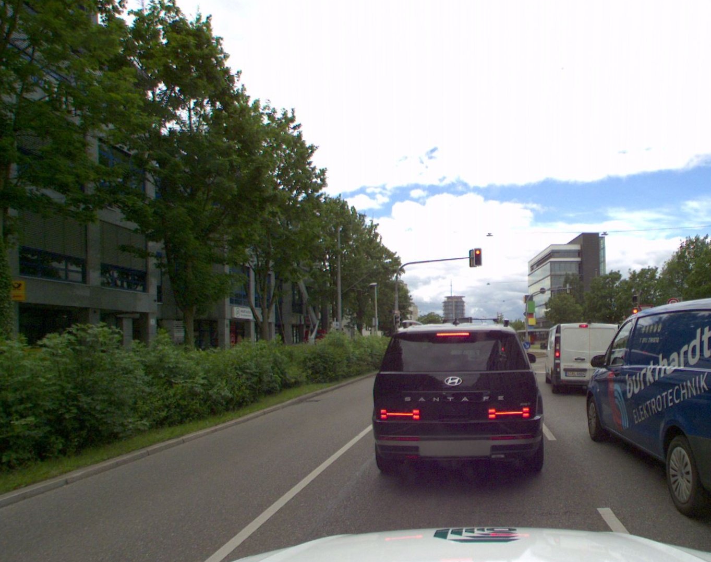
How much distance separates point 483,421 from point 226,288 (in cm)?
1841

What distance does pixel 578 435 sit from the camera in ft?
23.0

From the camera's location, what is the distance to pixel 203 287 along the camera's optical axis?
846 inches

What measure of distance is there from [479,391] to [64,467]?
18.4ft

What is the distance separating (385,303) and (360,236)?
16843 millimetres

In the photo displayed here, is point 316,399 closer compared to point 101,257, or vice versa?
point 316,399

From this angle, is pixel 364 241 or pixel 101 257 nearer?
pixel 101 257

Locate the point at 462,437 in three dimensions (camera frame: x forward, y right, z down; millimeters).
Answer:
(4847, 1089, 1547)

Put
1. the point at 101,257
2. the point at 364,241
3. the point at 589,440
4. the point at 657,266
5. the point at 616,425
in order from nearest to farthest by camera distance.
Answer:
the point at 616,425
the point at 589,440
the point at 101,257
the point at 364,241
the point at 657,266

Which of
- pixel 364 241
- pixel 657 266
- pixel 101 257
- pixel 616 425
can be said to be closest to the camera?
pixel 616 425

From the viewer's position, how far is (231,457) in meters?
7.45

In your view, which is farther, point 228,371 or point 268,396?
point 268,396

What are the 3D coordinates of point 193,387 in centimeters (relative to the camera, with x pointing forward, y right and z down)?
(1063, -299, 210)

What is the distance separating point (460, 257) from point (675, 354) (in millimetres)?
24312

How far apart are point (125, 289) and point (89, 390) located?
60.8ft

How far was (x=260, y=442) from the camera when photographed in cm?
837

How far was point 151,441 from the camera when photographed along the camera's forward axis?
8722 mm

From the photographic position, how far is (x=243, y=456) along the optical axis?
738cm

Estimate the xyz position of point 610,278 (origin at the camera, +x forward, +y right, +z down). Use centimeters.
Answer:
(6092, 3322, -59)

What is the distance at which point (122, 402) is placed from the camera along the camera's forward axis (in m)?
8.78

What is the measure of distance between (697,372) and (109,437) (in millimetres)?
8549

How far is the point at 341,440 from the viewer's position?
7.91 meters

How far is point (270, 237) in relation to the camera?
30572 mm
